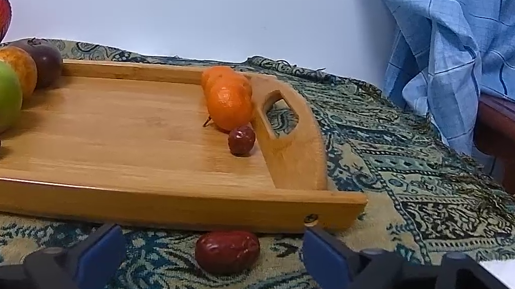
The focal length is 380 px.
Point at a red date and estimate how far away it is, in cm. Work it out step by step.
Pixel: (232, 251)
Opposite edges: (195, 253), (259, 251)
Span in pixels = sqrt((259 - 195)^2 + (253 - 251)^2) = 64 px
Real span ≈ 3.1 cm
Depth = focal length * real span / span in pixels = 380 * 3.1 / 64 = 18.4 cm
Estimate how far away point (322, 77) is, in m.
0.602
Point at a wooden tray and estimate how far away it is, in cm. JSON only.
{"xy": [115, 143], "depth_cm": 26.9}
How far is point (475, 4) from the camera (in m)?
0.583
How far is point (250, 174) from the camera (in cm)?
24.9
